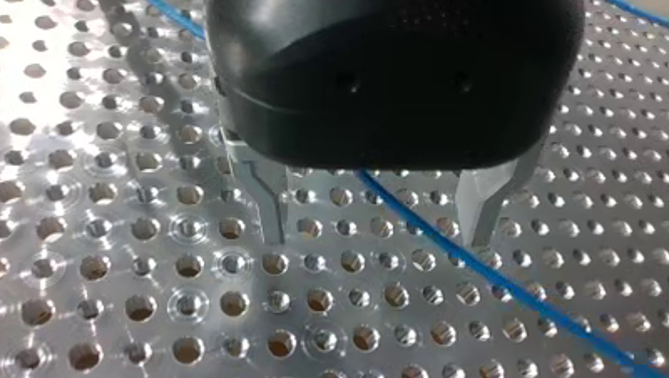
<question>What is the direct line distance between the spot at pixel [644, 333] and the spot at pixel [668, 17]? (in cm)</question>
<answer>26 cm</answer>
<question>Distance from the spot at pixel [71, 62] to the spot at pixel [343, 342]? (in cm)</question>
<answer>15 cm</answer>
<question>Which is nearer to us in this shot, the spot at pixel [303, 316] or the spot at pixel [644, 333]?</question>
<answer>the spot at pixel [303, 316]</answer>
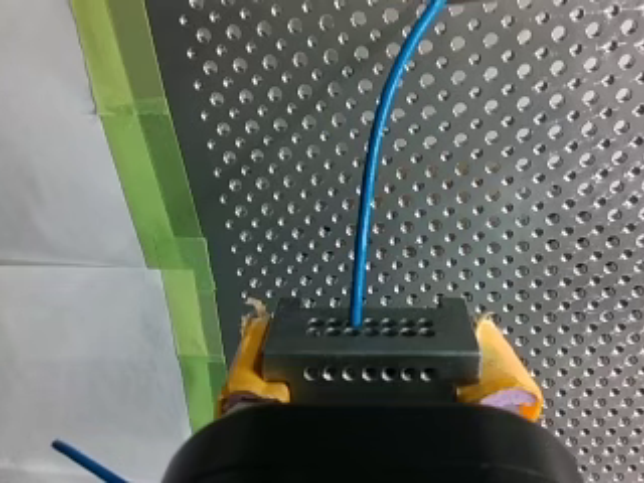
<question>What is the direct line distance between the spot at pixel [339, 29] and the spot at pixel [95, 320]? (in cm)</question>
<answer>31 cm</answer>
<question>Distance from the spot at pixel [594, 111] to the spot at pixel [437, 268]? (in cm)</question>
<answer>15 cm</answer>
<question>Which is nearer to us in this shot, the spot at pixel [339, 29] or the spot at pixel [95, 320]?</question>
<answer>the spot at pixel [339, 29]</answer>
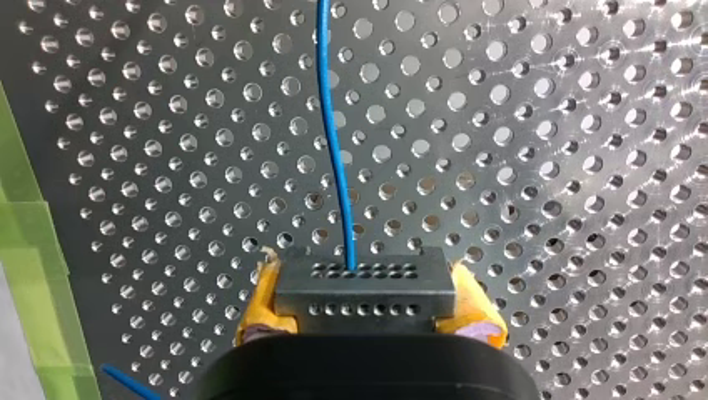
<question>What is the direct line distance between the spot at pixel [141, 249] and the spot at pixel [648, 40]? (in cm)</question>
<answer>28 cm</answer>
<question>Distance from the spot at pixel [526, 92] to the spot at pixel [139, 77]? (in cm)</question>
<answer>19 cm</answer>
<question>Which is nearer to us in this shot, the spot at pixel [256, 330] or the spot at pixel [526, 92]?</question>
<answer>the spot at pixel [256, 330]</answer>
